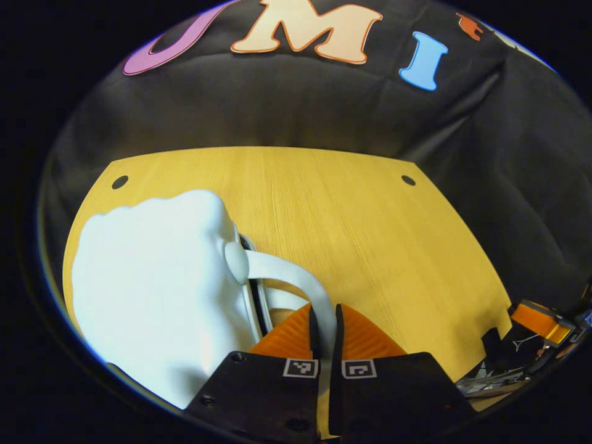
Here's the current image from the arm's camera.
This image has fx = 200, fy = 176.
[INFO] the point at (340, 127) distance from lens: 51.4 cm.
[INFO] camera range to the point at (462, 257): 34.6 cm.
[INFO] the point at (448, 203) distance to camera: 49.3 cm.
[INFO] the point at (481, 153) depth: 45.7 cm.
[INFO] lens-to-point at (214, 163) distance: 45.4 cm.
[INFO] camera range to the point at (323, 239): 34.4 cm.
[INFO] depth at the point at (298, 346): 8.3 cm.
